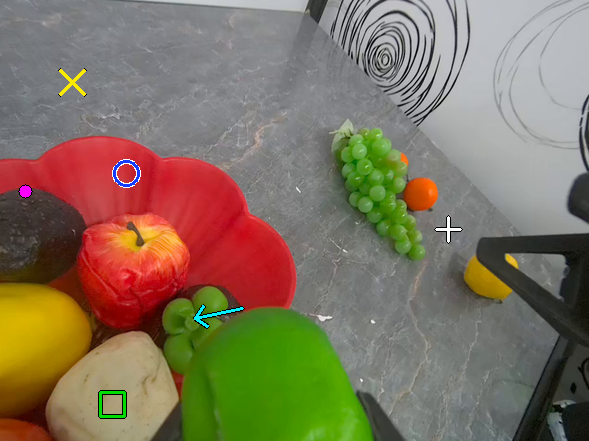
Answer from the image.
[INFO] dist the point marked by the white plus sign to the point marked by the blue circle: 42 cm
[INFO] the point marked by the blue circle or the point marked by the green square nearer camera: the point marked by the green square
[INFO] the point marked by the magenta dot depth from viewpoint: 18 cm
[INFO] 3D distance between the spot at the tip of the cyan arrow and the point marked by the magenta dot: 13 cm
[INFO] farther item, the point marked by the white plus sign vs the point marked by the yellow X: the point marked by the white plus sign
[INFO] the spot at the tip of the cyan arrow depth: 19 cm
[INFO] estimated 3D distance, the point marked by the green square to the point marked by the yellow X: 34 cm
